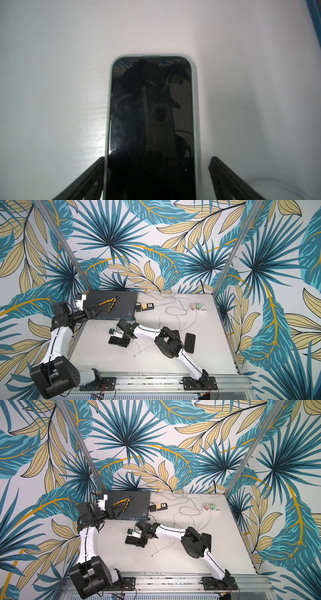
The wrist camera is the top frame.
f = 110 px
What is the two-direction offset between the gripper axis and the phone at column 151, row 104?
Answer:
7 millimetres to the left and 40 millimetres up, then it's aligned.
